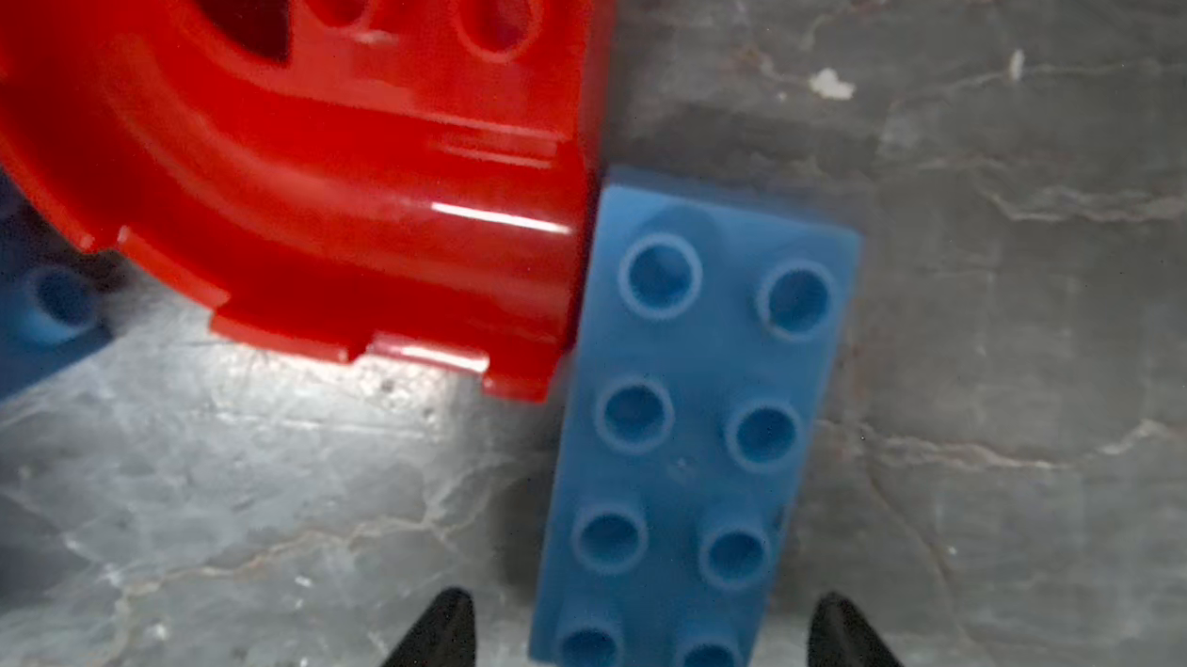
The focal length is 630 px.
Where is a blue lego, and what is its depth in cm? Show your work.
Location: (719, 280)
Edge pixels: (565, 417), (801, 468)
Size in pixels = sqrt((801 - 565)^2 + (468 - 417)^2) = 241 px
True size ≈ 3.1 cm
Depth = focal length * true size / size in pixels = 630 * 3.1 / 241 = 8.1 cm
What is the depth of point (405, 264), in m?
0.080
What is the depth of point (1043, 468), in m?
0.107
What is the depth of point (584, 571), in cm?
8.6
